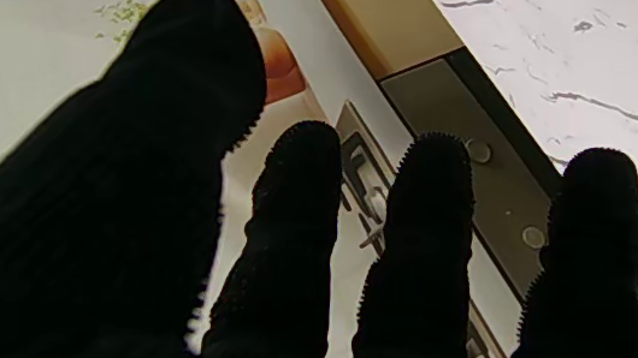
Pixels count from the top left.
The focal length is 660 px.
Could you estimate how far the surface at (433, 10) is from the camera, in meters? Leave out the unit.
0.648

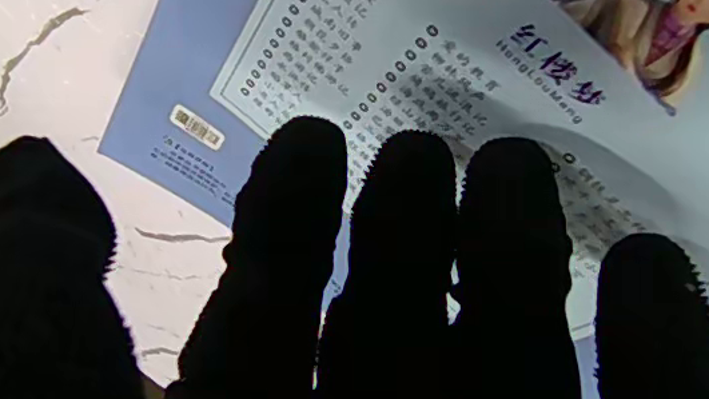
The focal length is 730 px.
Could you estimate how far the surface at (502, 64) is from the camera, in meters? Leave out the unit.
0.127

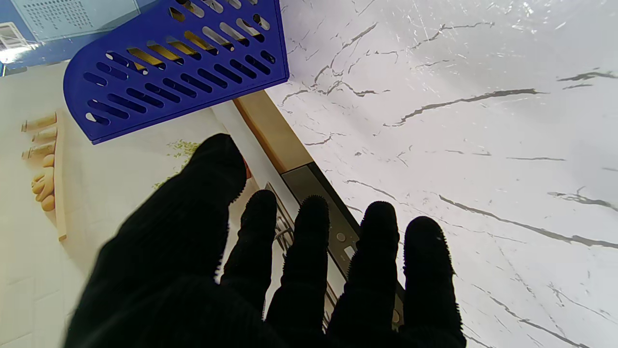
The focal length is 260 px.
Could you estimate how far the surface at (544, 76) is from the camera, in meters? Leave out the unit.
0.137

